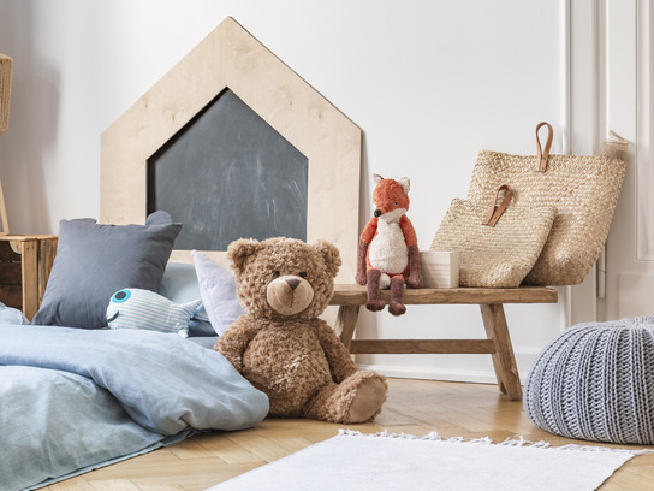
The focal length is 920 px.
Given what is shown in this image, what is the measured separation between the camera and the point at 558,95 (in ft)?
9.68

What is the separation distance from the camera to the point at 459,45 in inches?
121

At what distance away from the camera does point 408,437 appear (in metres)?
2.11

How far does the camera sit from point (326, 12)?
325 centimetres

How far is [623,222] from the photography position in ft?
9.56

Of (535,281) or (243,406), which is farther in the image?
(535,281)

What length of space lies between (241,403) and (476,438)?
0.56 metres

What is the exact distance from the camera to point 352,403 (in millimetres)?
2271

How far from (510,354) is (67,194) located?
1.92m

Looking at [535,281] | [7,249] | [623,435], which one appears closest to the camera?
[623,435]

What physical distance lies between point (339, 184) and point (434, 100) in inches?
17.0

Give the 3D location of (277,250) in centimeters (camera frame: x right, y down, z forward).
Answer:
(-13, 1, 241)

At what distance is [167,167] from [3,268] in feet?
2.52

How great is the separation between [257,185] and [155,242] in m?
0.51

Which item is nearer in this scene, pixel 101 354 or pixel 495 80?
pixel 101 354

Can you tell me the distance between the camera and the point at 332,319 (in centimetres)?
320

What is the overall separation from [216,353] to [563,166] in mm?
1249

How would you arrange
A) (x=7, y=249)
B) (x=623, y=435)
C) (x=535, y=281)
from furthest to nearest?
1. (x=7, y=249)
2. (x=535, y=281)
3. (x=623, y=435)

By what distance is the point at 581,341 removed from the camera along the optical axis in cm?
213

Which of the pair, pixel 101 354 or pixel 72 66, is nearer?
pixel 101 354

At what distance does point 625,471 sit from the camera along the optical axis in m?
1.84

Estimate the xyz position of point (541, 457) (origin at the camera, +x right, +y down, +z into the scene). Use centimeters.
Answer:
(44, 44, 191)

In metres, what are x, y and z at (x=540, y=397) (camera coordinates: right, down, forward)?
(0.50, 0.36, 2.18)
